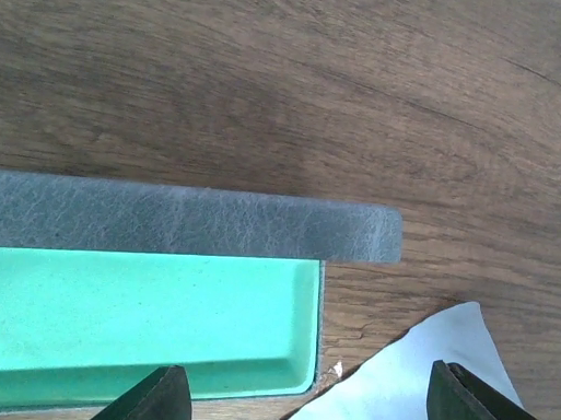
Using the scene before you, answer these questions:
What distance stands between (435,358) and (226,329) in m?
0.11

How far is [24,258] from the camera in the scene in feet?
0.56

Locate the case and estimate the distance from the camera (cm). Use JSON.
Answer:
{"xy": [172, 317], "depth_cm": 18.4}

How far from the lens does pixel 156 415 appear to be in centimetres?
7.5

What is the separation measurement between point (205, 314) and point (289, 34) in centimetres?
13.6

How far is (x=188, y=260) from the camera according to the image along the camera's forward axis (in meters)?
0.19

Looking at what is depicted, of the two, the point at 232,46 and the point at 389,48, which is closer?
the point at 232,46

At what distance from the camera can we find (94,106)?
0.601ft

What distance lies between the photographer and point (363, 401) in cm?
20.7

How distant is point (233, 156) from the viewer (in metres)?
0.20

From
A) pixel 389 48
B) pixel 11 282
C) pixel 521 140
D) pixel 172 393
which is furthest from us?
pixel 521 140

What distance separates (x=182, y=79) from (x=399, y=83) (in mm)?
110

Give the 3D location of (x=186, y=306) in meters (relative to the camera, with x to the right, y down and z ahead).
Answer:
(-0.040, 0.042, 0.186)

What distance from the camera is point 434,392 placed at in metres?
0.09

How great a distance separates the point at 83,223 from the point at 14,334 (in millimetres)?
99

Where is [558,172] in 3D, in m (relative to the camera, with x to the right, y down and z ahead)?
(0.169, -0.023, 0.250)

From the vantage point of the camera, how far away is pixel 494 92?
9.44 inches

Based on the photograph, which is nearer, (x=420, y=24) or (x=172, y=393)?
(x=172, y=393)
